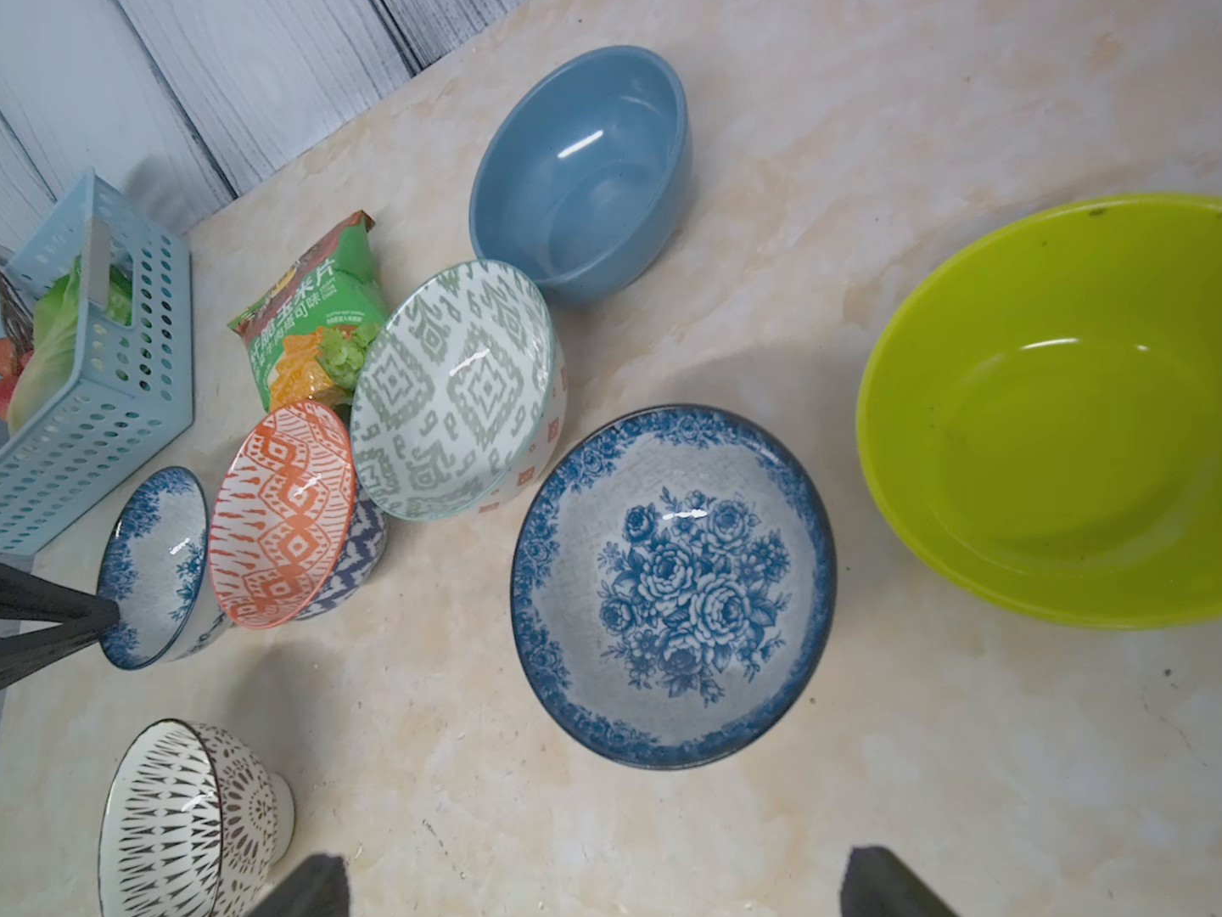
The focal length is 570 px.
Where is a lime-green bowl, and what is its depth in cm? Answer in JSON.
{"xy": [1128, 410], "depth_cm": 17.7}
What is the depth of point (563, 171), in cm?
30.3
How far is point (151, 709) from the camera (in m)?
0.410
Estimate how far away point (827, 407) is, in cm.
23.0
